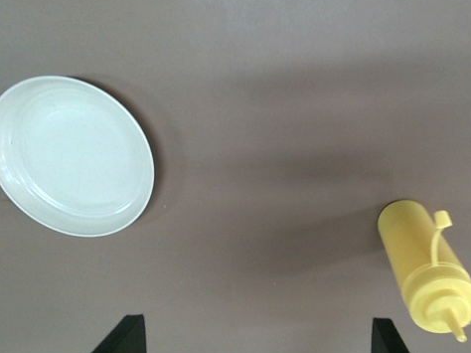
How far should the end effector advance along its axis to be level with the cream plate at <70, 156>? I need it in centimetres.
31.5 cm.
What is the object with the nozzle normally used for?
Dispensing sauces or condiments
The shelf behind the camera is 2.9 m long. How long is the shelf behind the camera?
The shelf behind the camera is 2.9 m long.
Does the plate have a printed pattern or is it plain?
It looks plain
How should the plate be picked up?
Grip it gently by its rim and keep it level.
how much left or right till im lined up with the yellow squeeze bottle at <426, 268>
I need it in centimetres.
Right by 13.8 cm.
